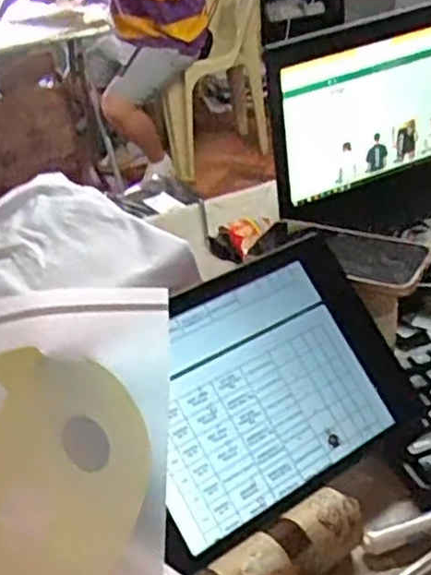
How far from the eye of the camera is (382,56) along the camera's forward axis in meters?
0.797

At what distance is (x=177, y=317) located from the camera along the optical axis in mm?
496

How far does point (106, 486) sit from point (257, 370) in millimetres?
152

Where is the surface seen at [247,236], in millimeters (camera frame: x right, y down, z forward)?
(38, -60, 846)

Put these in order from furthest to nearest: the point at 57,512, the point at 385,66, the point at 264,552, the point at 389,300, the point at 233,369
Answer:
the point at 385,66, the point at 389,300, the point at 233,369, the point at 264,552, the point at 57,512

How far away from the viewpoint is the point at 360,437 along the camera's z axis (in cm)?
51.8

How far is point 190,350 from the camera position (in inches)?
19.26

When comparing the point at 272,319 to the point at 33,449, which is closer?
the point at 33,449

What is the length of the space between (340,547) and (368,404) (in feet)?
0.384

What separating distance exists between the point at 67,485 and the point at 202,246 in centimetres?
48.5

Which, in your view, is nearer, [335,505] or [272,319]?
[335,505]

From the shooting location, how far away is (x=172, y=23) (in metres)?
2.698

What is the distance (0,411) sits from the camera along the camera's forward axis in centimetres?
43.9

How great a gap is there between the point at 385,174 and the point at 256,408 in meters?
0.469

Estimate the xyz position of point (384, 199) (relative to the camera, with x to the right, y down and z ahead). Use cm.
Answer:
(20.7, -10.7, 87.9)

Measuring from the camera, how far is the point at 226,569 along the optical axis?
16.92 inches

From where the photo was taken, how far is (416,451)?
528 millimetres

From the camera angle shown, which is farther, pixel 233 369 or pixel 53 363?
pixel 233 369

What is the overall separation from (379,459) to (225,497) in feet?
0.431

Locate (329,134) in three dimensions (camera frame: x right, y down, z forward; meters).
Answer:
(0.127, -0.172, 0.806)

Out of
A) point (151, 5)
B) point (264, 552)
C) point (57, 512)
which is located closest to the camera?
point (57, 512)

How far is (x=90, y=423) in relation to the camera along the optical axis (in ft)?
1.368

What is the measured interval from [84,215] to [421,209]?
1.439 feet
